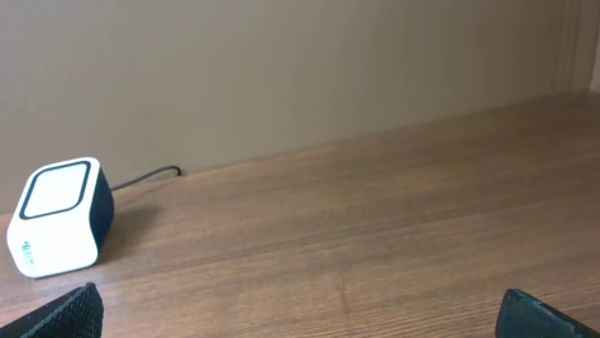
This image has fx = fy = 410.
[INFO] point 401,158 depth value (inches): 21.6
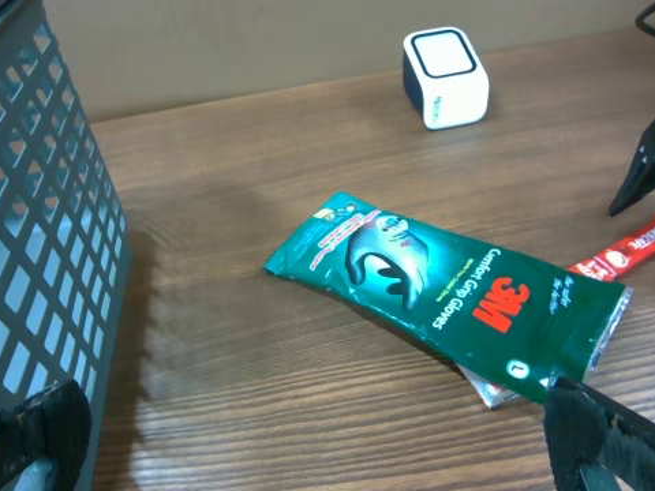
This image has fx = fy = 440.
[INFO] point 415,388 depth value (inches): 14.0
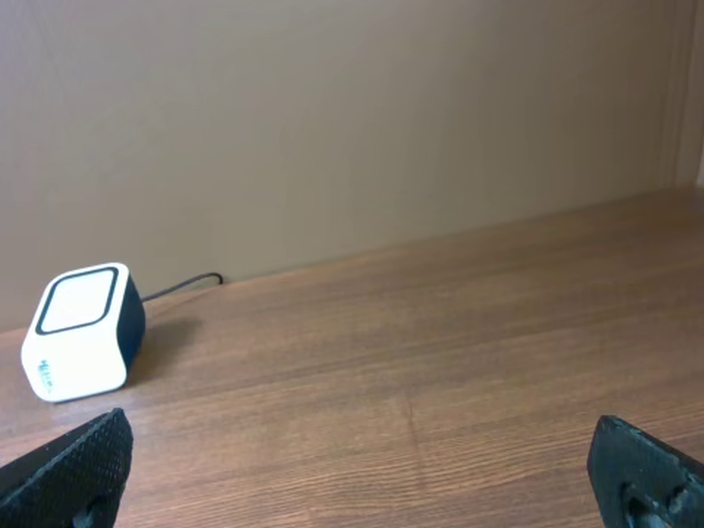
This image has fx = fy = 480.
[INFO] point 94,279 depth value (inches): 19.7
